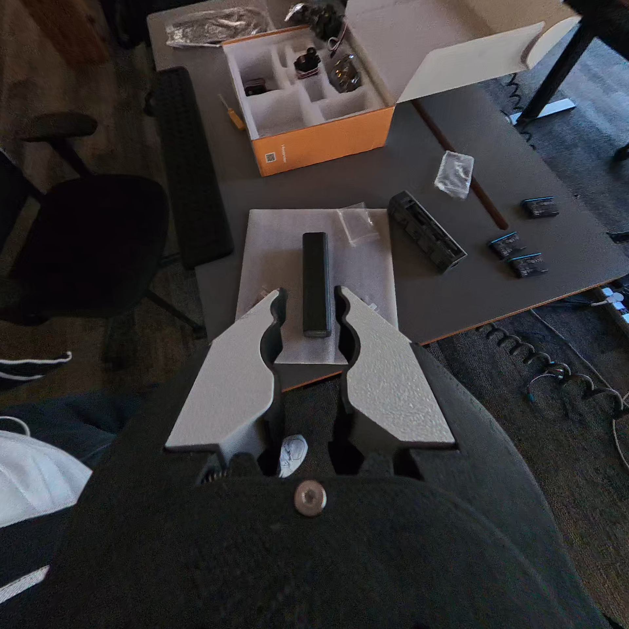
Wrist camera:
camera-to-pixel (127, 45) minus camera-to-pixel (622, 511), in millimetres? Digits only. 488
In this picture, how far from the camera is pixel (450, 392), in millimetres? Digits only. 76
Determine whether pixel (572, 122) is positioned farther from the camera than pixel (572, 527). Yes
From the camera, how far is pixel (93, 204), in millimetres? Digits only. 891
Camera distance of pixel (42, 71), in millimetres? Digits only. 1955
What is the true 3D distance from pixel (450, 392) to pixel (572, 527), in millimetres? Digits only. 1373
